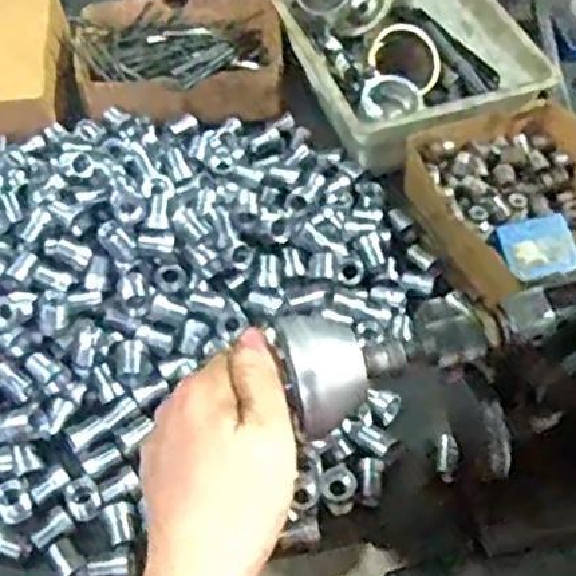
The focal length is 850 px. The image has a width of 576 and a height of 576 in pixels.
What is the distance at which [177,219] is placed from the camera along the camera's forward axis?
552 mm

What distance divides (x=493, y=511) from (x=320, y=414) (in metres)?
0.202

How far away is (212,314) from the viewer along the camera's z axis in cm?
55.2

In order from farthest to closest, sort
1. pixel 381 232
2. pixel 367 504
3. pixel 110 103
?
pixel 110 103, pixel 381 232, pixel 367 504

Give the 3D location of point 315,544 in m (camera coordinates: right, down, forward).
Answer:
(0.015, 0.144, 0.477)

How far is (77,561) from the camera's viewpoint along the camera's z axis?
18.23 inches

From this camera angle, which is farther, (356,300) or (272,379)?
(356,300)

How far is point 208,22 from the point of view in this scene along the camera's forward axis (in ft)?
2.543

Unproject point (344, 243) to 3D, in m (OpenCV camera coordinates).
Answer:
(0.040, -0.032, 0.603)

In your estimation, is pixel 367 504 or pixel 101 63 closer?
pixel 367 504

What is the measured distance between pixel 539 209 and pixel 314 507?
0.981 ft

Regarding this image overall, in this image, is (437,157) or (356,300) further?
(437,157)

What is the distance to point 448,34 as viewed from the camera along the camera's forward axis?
0.765 m

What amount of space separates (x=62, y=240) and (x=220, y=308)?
11.0cm

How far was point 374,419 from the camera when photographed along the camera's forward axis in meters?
0.523

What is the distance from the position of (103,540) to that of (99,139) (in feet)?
1.070

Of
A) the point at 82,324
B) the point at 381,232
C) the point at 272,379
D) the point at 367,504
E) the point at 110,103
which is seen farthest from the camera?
the point at 110,103

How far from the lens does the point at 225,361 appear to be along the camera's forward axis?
13.83 inches

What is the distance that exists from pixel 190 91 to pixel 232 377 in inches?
16.30

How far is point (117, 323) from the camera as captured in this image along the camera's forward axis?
0.547 meters

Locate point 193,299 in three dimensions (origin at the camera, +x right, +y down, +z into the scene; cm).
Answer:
(-6.1, 0.7, 55.2)

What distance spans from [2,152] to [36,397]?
230 mm

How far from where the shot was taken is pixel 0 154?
655 millimetres
